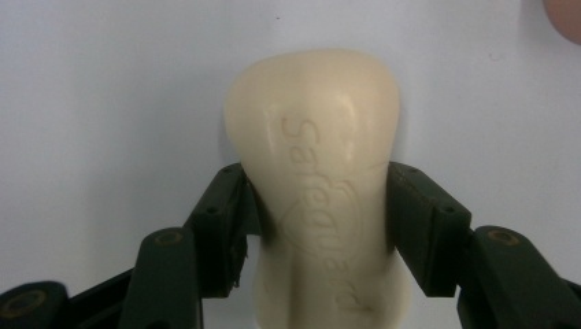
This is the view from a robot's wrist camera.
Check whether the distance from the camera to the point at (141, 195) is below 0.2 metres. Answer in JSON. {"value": true}
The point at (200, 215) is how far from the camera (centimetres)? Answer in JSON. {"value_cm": 7.0}
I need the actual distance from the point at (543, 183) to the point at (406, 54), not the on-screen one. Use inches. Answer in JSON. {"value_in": 3.2}
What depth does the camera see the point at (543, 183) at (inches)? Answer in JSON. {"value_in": 4.9}
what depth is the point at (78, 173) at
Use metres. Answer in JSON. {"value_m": 0.120}
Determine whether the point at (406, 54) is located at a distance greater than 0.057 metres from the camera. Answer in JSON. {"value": true}
